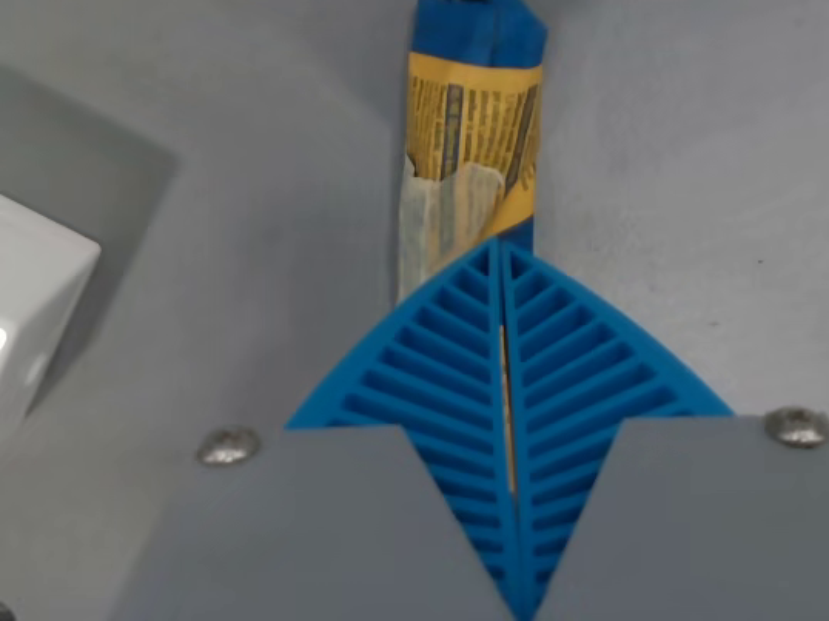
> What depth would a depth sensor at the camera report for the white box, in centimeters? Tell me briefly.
I'd estimate 22.3 centimeters.
